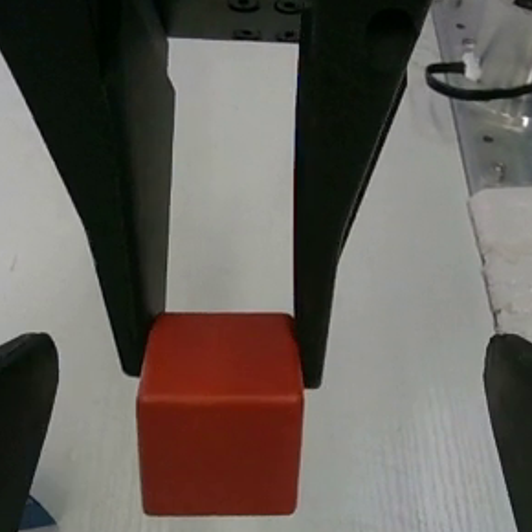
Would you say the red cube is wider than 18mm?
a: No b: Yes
b
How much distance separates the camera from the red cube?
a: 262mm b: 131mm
b
